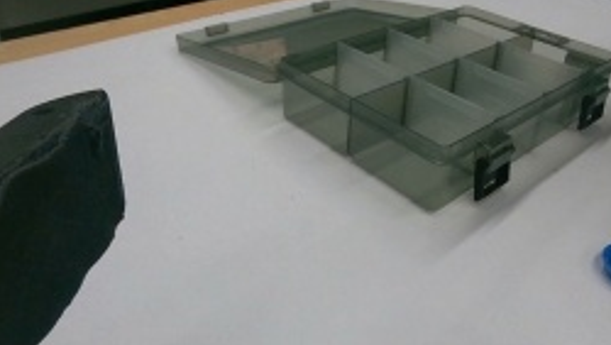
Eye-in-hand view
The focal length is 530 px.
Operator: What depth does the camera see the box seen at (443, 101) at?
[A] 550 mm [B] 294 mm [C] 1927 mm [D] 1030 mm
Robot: [B] 294 mm
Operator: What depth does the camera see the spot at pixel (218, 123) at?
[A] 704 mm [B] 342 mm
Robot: [B] 342 mm
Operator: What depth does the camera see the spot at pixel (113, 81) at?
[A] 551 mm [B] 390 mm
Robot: [B] 390 mm
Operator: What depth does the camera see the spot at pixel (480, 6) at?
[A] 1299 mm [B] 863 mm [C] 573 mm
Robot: [C] 573 mm
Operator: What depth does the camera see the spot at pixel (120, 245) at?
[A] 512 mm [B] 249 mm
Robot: [B] 249 mm
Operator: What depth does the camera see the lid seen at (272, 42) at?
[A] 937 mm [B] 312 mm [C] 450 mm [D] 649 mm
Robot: [C] 450 mm
